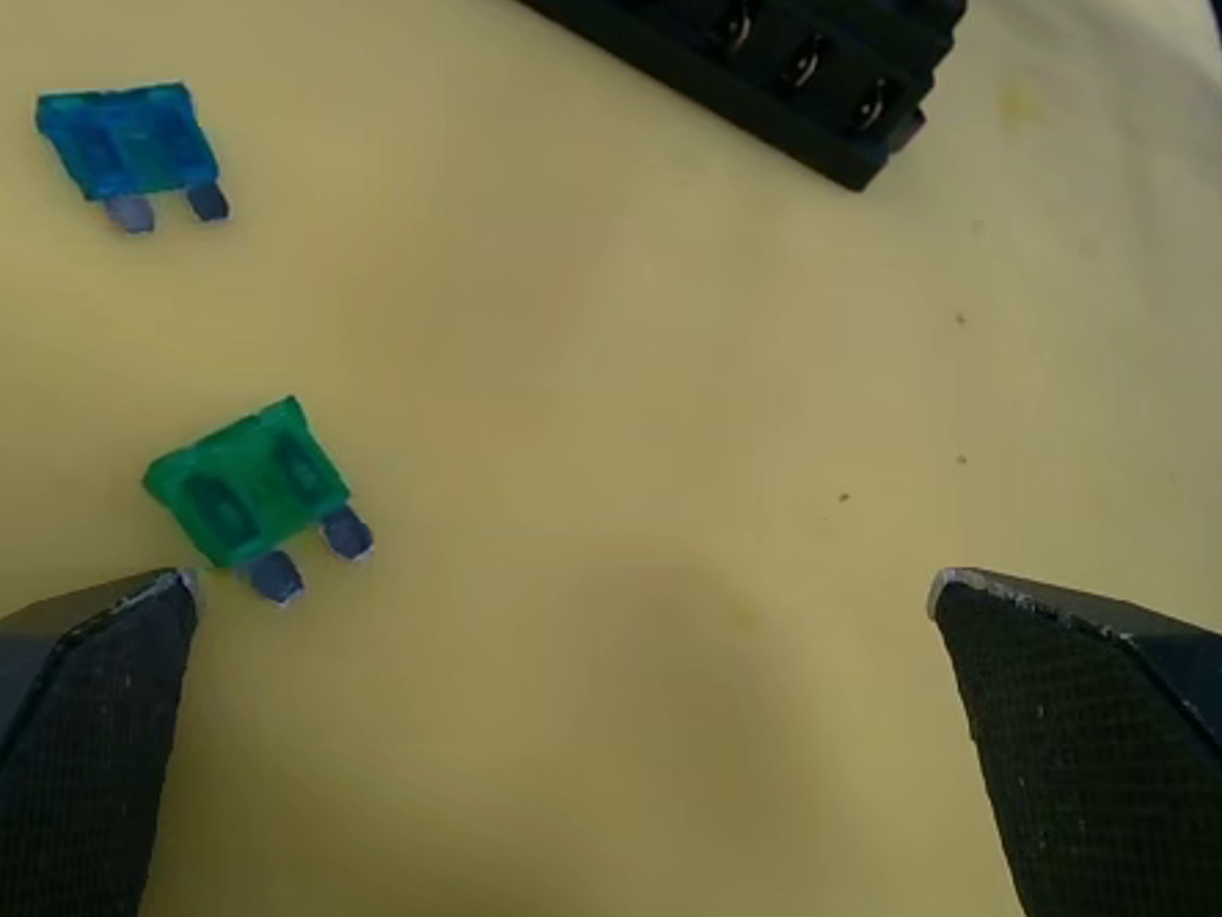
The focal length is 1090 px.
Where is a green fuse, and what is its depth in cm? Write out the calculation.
Pixel: (254, 488)
Endpoints: (215, 433), (302, 580)
Apparent span = sqrt((302 - 215)^2 + (580 - 433)^2) = 171 px
Physical span ≈ 1.7 cm
Depth = focal length * physical span / apparent span = 1090 * 1.7 / 171 = 10.8 cm
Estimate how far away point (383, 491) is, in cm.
12.1
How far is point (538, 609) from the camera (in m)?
0.12
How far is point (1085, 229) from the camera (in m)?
0.22
